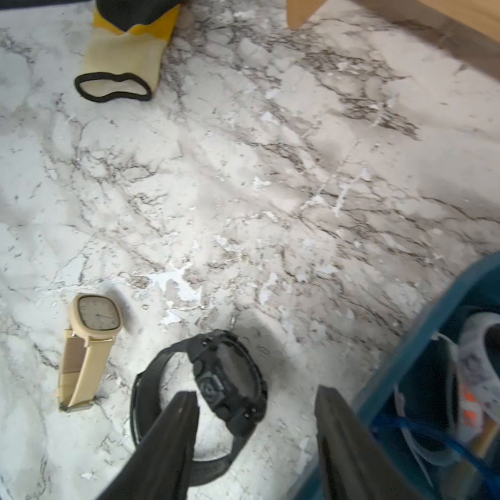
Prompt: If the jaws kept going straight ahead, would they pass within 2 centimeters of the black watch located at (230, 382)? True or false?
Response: False

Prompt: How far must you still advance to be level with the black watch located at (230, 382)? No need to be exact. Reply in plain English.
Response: The black watch located at (230, 382): 4 centimeters.

